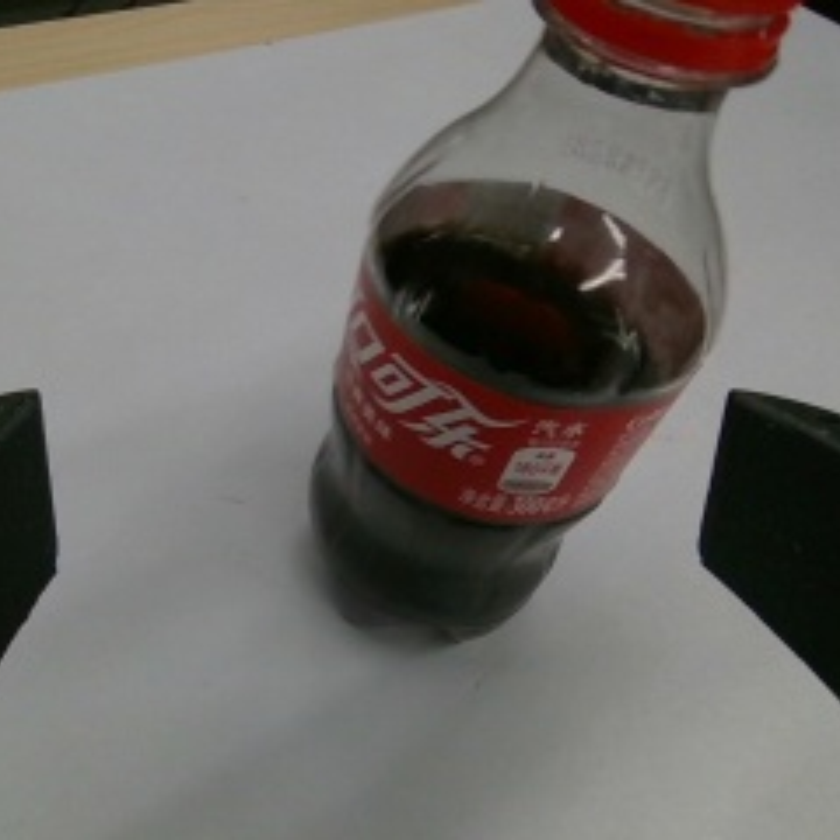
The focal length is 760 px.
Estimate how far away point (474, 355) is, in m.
0.128
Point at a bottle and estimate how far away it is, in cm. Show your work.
Position in the image: (537, 306)
Edges: (365, 260), (708, 343)
Size in the image = √((708 − 365)² + (343 − 260)²) = 353 px
Real size ≈ 6.3 cm
Distance = focal length × real size ÷ size in the image = 760 × 6.3 ÷ 353 = 13.6 cm
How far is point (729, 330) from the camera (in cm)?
28.9
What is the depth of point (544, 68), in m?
0.122
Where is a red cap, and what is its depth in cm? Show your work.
Position in the image: (698, 36)
Edges: (586, 38), (782, 38)
Size in the image = 782 − 586 = 196 px
Real size ≈ 2.7 cm
Distance = focal length × real size ÷ size in the image = 760 × 2.7 ÷ 196 = 10.5 cm
